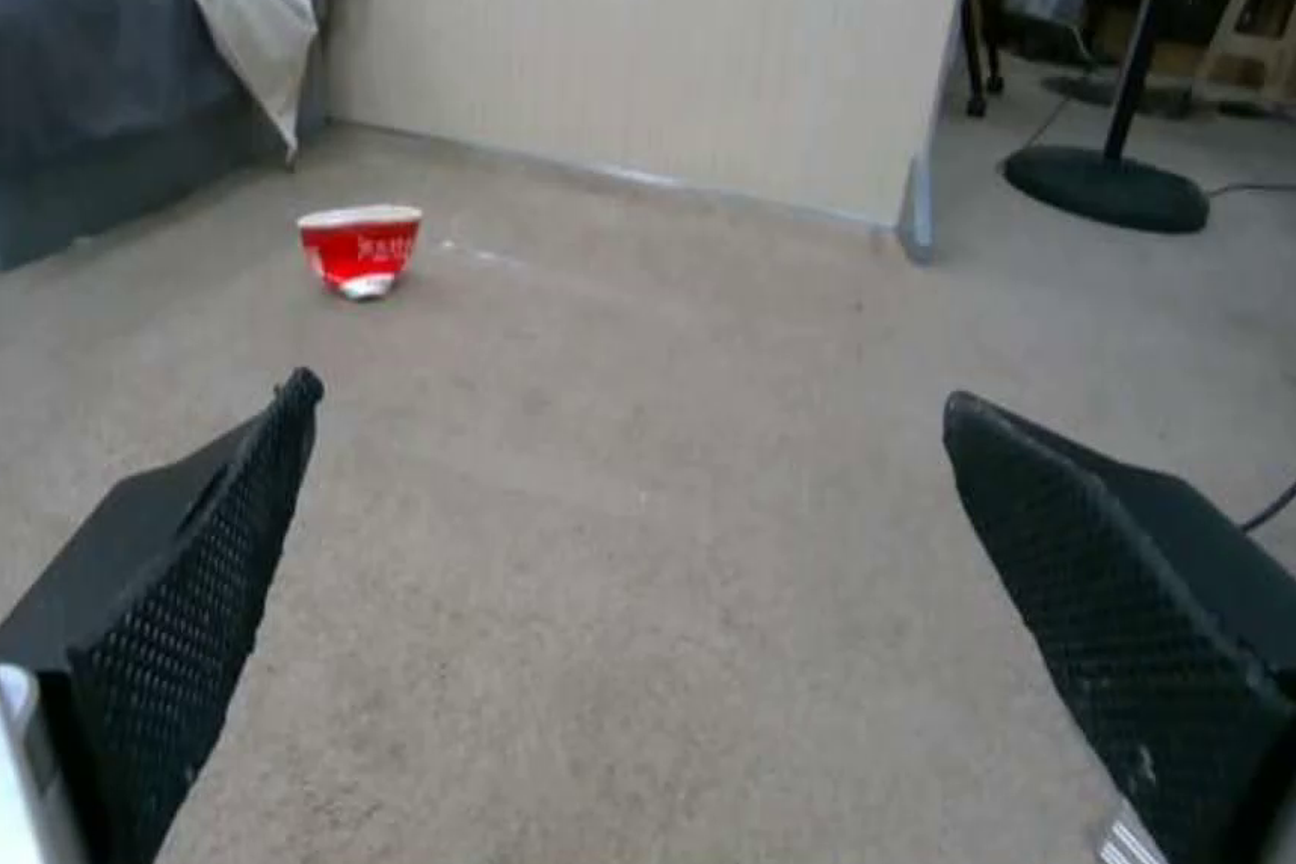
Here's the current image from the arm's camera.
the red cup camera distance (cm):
95.2
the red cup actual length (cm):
13.6
